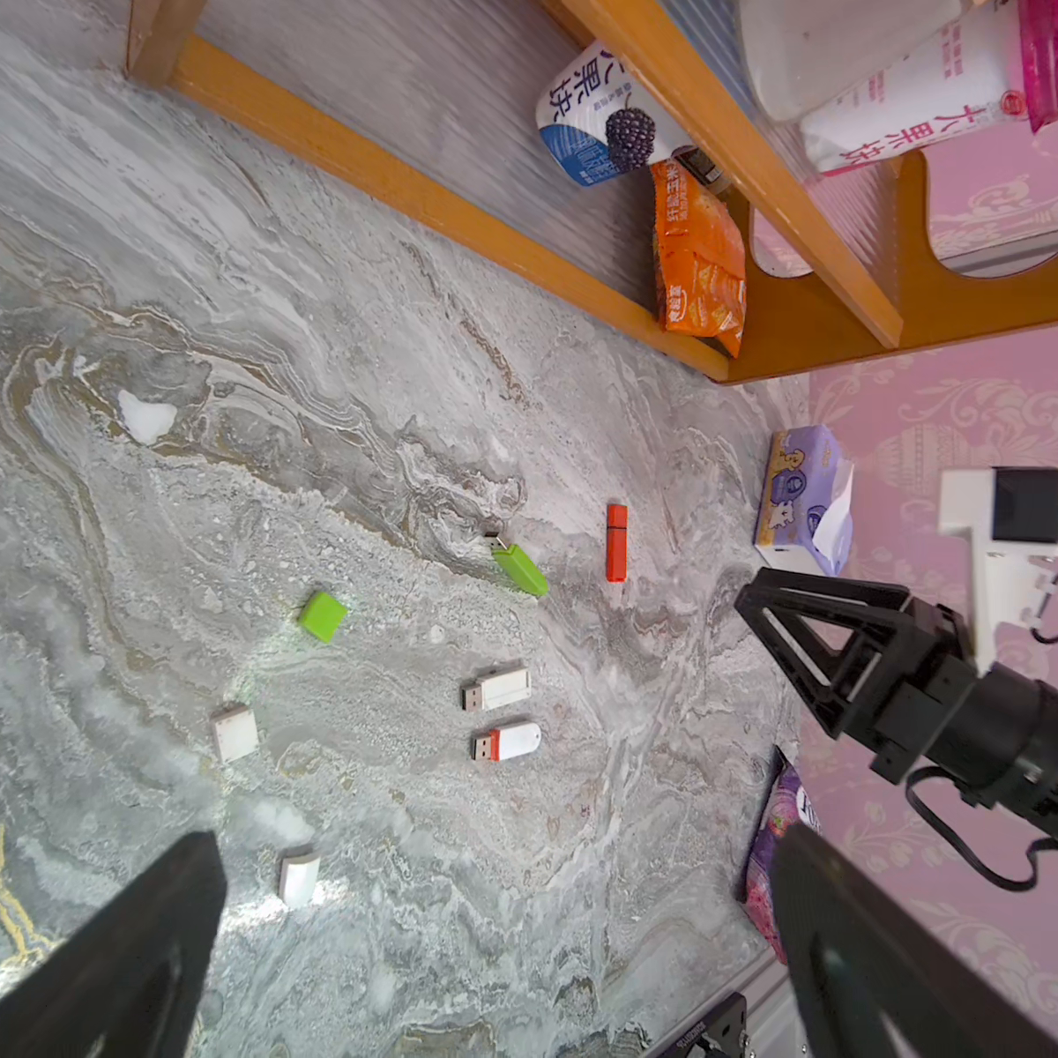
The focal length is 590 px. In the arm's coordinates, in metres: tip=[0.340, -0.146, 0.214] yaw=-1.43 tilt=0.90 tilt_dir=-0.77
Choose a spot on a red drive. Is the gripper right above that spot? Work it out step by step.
Red drive: at (614, 512)
Going straight down, the gripper lands at: (148, 670)
Gap right in the image: about 0.312 m
Gap up in the image: about 0.068 m
Image right, in the arm's axes = (cos(yaw), sin(yaw)) = (cos(-1.43), sin(-1.43)) = (0.140, -0.990)
Image up, in the arm's axes = (-sin(yaw), cos(yaw)) = (0.990, 0.140)
Move = gap right * image right + gap up * image up = 0.312 * (0.140, -0.990) + 0.068 * (0.990, 0.140) = (0.111, -0.299) m
New position = tip + move = (0.340, -0.146) + (0.111, -0.299) = (0.451, -0.445) m
Distance to move = sqrt(0.111^2 + (-0.299)^2) = 0.319 m
Lined up (within 0.02 m)? 0.319 >= 0.02, so no
